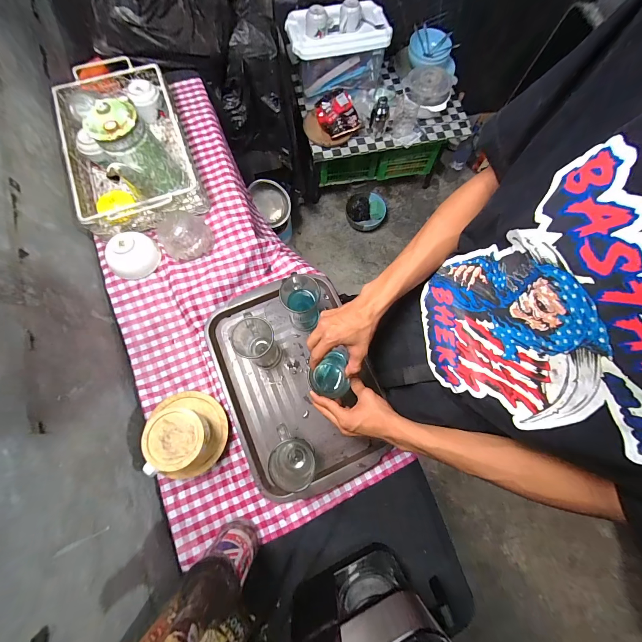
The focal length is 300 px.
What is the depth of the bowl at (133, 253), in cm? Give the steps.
Opposite edges: (104, 255), (161, 255)
Physical span ≈ 12.4 cm
Apparent span = 161 − 104 = 57 px
Distance from the camera = focal length × physical span ÷ apparent span = 300 × 12.4 ÷ 57 = 65.3 cm
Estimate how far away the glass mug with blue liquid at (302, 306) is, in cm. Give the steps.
Opposite edges: (300, 274), (300, 331)
Physical span ≈ 11.9 cm
Apparent span = 331 − 274 = 57 px
Distance from the camera = focal length × physical span ÷ apparent span = 300 × 11.9 ÷ 57 = 62.6 cm
